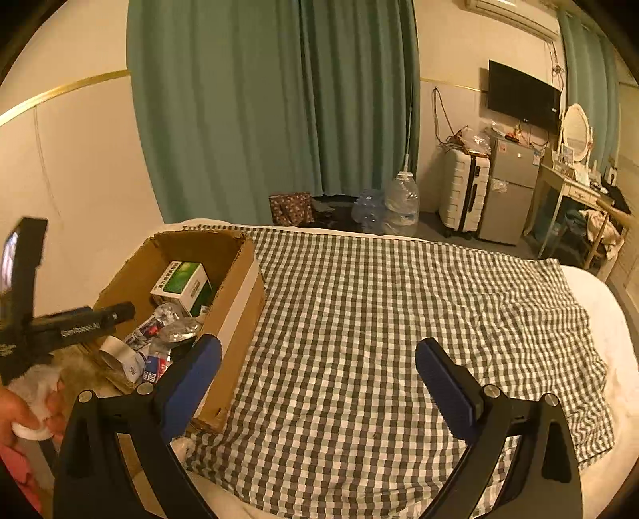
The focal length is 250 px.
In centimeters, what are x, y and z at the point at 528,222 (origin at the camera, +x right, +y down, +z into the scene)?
(176.2, -37.6, 148.4)

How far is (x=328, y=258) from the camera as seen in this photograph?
1.706ft

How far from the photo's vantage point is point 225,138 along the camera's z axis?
949 millimetres

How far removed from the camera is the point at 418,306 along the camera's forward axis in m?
0.405

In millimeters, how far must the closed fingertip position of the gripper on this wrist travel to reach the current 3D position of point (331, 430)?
215

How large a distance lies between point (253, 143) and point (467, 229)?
1.533 metres

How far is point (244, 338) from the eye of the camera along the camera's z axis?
329 mm

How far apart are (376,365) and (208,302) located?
31.9 cm

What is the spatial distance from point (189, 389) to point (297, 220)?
1659 mm

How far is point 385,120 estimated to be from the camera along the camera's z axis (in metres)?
1.640

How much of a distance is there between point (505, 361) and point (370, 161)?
1931mm

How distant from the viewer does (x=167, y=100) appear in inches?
23.15

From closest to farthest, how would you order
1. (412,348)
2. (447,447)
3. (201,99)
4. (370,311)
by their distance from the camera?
1. (447,447)
2. (412,348)
3. (370,311)
4. (201,99)

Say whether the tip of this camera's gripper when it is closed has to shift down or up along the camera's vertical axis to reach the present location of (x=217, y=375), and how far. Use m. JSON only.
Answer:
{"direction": "down", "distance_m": 0.088}

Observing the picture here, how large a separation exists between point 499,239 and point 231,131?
190.0 centimetres

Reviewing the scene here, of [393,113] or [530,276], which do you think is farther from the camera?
[393,113]

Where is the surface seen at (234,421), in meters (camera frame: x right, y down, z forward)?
(-0.114, 0.208, 0.272)

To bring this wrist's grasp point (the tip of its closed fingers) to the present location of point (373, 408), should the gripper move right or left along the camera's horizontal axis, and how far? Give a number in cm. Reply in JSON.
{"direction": "right", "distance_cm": 7.1}

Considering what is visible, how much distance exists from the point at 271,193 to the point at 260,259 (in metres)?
1.150

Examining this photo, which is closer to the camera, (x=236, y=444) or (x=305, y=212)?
(x=236, y=444)

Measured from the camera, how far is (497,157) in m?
1.169

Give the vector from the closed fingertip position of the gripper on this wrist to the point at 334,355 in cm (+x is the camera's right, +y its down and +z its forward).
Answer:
(2.2, 9.5, 22.2)

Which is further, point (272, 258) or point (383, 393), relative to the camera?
point (272, 258)

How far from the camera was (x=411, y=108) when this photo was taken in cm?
151.3

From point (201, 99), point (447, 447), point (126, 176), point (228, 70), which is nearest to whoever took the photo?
point (447, 447)

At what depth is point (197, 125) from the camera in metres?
0.780

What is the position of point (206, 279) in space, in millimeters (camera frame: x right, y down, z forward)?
(-210, 22, 425)
